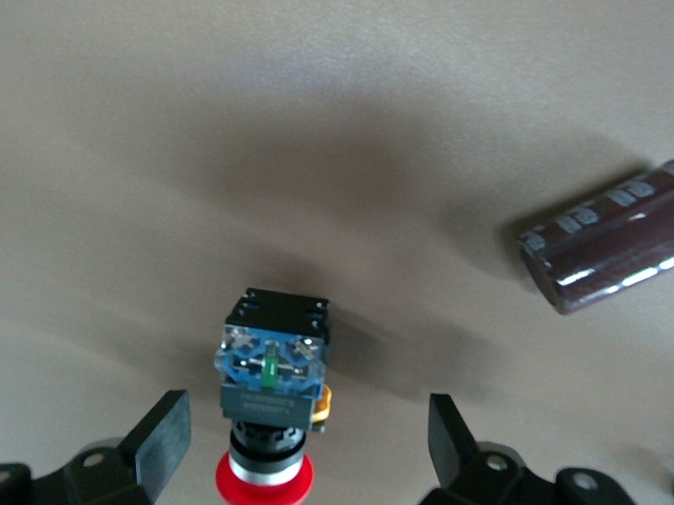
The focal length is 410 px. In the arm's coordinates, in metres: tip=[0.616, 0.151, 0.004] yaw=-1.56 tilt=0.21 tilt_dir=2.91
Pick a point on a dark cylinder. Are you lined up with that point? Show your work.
Dark cylinder: at (612, 242)
Where the gripper would land: (312, 402)
Gap right in the image: about 0.092 m
Gap up in the image: about 0.074 m
Image right, in the arm's axes = (cos(yaw), sin(yaw)) = (cos(-1.56), sin(-1.56)) = (0.011, -1.000)
Image up, in the arm's axes = (-sin(yaw), cos(yaw)) = (1.000, 0.011)
Move = gap right * image right + gap up * image up = 0.092 * (0.011, -1.000) + 0.074 * (1.000, 0.011) = (0.075, -0.091) m
New position = tip + move = (0.616, 0.151) + (0.075, -0.091) = (0.691, 0.060) m
Distance to move = sqrt(0.075^2 + (-0.091)^2) = 0.118 m
Lined up (within 0.02 m)? 0.118 >= 0.02, so no
